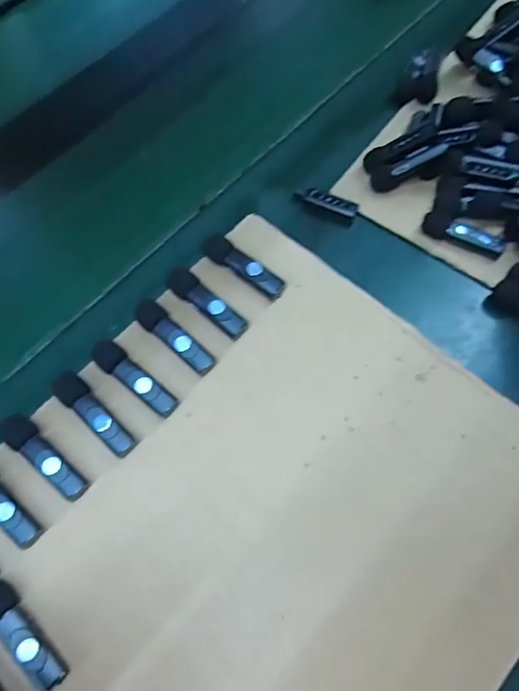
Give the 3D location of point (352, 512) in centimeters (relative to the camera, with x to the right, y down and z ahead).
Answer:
(5.4, 9.7, 29.2)

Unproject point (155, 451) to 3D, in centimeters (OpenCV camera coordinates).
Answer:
(-6.4, 6.6, 31.1)

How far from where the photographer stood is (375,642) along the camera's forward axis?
0.27 meters

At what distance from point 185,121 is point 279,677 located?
0.46 metres

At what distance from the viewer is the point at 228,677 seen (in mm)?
266

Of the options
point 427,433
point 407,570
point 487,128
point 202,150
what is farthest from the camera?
point 202,150

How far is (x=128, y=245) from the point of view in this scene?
435 millimetres

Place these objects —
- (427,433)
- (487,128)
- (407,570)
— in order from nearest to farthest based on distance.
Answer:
(407,570) → (427,433) → (487,128)

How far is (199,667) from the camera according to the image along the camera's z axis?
0.883 feet

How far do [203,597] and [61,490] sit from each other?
104mm

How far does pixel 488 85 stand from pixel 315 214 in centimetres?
20.7

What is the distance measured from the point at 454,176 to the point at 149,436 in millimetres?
313

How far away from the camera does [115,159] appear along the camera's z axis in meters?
0.48

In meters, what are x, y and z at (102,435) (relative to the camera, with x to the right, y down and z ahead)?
(-0.096, 0.055, 0.307)

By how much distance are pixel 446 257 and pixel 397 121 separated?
0.461ft

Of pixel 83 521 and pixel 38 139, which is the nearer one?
pixel 83 521

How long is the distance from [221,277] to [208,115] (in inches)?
9.07

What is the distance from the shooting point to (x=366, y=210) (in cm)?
42.1

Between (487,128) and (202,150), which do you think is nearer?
(487,128)

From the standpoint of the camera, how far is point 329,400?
1.044 feet

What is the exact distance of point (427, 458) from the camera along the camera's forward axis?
0.30 meters

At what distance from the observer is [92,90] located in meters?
0.51

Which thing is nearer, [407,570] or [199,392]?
[407,570]
